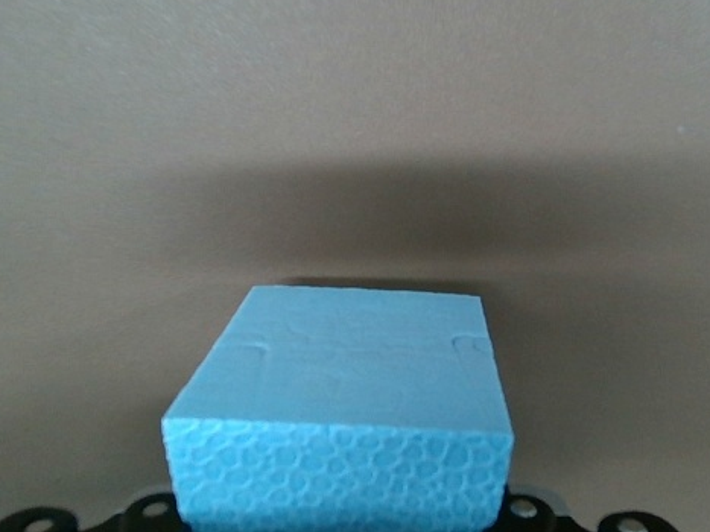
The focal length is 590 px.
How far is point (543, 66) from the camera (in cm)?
16.1
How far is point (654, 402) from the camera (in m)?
0.19
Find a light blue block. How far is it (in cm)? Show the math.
Position in the image: (339, 424)
Edges: (164, 437), (511, 434)
Apparent size = sqrt((511 - 164)^2 + (437 - 434)^2) = 347 px
Physical size ≈ 5.9 cm
Depth = focal length * physical size / apparent size = 590 * 5.9 / 347 = 10.0 cm
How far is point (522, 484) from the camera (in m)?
0.20
